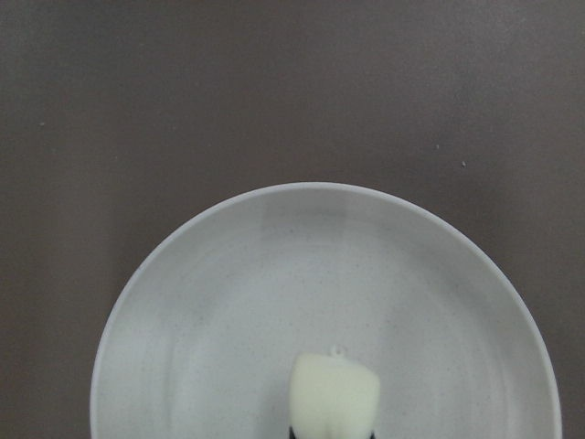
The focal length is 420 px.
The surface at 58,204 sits 23.1 cm from the camera.
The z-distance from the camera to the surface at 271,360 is 20.6 cm.
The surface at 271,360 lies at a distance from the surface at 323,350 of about 2.6 cm.
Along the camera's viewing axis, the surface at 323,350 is 20.3 cm out.
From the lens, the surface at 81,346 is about 22.5 cm away.
